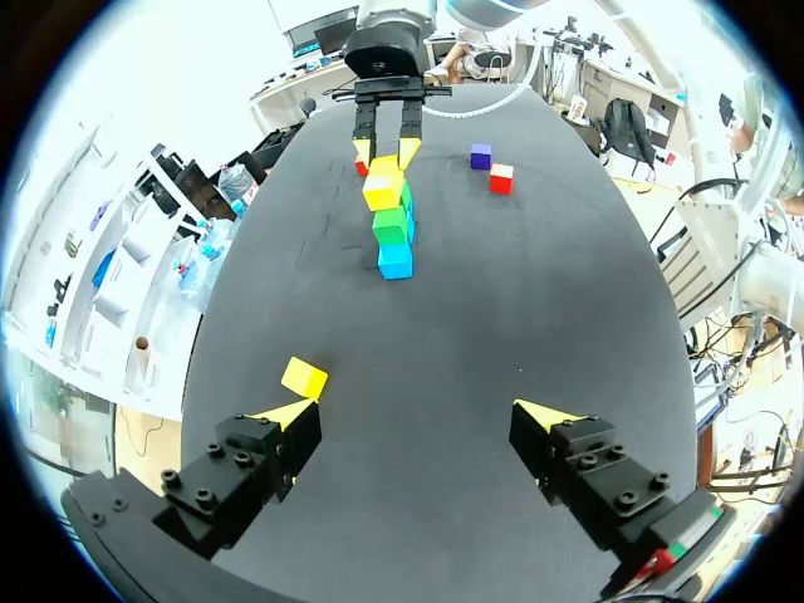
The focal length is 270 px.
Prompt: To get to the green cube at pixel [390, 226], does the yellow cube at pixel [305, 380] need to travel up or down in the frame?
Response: up

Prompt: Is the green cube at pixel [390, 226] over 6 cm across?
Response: no

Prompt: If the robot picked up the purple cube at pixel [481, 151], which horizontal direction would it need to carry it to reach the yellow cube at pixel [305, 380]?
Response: left

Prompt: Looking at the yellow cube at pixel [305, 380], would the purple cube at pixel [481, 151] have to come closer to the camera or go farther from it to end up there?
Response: closer

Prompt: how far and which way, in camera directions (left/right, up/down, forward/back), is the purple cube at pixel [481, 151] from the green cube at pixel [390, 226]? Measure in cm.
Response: 12.4 right, 15.2 up, 8.3 forward

